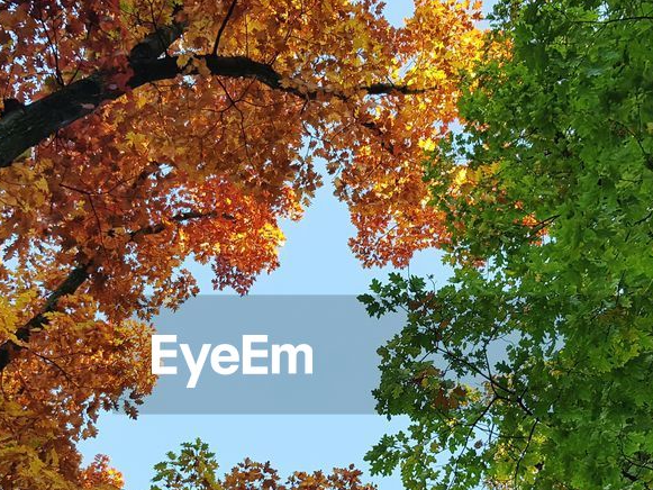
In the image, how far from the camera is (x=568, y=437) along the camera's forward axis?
20.7ft

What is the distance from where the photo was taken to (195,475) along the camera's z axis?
339 inches

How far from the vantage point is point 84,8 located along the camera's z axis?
7445 millimetres

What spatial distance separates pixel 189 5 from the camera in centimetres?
873

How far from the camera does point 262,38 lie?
30.8 ft

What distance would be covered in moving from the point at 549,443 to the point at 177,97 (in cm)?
662

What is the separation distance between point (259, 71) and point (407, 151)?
10.6ft

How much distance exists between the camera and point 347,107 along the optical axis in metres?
10.5

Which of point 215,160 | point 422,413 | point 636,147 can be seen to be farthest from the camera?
point 215,160

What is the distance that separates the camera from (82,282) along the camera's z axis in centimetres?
1177

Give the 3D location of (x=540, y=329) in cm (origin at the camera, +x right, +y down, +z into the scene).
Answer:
(210, 86, 657)

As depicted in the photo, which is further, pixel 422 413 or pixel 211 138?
pixel 211 138

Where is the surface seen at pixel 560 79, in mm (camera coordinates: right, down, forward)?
(2349, -1606, 7117)

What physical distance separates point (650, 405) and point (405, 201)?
22.2 feet

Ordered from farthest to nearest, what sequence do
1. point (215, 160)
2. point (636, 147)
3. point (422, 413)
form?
point (215, 160)
point (422, 413)
point (636, 147)

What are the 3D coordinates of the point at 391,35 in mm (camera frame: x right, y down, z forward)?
(1038, -3218, 11355)

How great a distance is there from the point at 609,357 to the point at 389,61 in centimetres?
645

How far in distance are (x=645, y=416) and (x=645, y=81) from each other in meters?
3.07

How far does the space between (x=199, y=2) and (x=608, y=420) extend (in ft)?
21.9

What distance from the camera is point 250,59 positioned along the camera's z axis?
365 inches

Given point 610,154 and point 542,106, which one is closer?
point 610,154

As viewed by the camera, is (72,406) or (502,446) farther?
(72,406)

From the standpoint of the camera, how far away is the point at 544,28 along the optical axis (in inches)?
266
